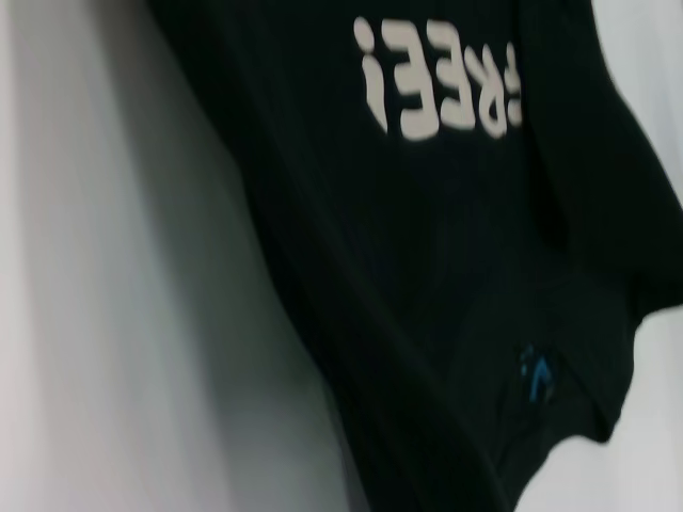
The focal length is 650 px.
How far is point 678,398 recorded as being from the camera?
1.873 ft

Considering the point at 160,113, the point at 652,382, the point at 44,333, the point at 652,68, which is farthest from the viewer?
the point at 652,68

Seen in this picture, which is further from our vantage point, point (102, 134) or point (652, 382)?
point (652, 382)

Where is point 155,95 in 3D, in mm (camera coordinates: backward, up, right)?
(-199, 50, -54)

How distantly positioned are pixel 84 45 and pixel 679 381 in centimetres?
57.1

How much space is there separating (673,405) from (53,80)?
0.558 m

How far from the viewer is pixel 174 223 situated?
0.199 meters

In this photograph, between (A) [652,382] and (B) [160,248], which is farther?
(A) [652,382]

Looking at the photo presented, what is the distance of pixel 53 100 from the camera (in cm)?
17.4

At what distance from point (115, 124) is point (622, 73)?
1.634 feet

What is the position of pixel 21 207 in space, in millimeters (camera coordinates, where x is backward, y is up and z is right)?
(-164, 13, -78)

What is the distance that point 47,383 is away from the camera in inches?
6.45

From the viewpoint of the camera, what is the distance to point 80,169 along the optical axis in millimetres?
177

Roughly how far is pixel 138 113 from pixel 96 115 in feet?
0.045

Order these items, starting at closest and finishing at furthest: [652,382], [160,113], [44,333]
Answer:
[44,333], [160,113], [652,382]

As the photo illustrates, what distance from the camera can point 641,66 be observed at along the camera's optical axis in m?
0.608

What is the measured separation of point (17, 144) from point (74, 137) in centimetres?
1.6

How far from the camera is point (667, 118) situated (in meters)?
0.660

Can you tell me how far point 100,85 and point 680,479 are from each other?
565 mm

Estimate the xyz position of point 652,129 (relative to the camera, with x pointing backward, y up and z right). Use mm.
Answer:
(-613, 121, 297)

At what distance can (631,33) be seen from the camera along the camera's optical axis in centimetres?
59.5

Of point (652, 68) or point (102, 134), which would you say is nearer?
point (102, 134)

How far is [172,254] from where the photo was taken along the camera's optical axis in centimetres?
19.7
